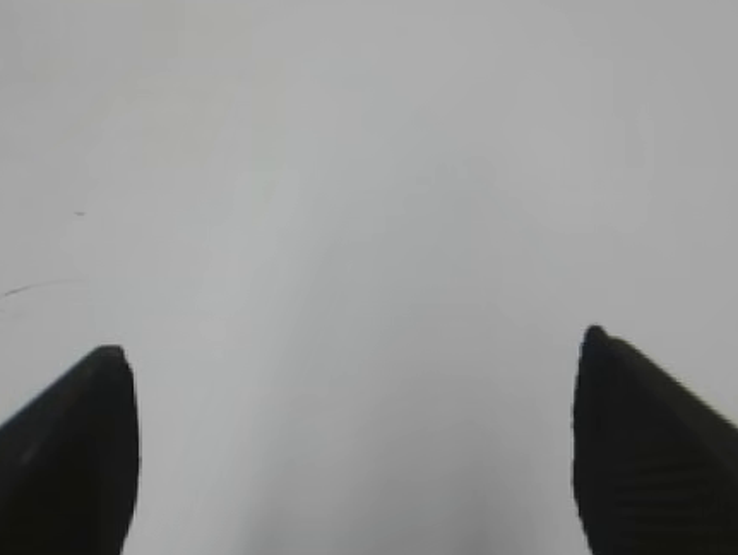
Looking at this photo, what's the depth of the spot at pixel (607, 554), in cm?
The depth is 11.2 cm.
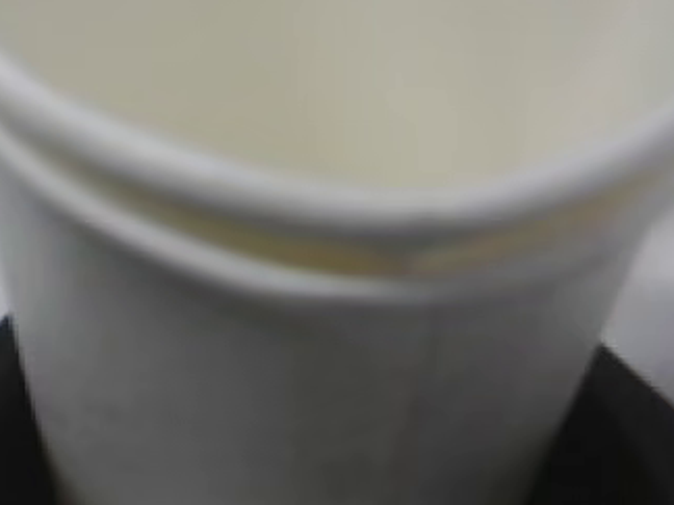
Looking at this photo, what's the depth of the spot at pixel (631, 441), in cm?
The depth is 8.9 cm.
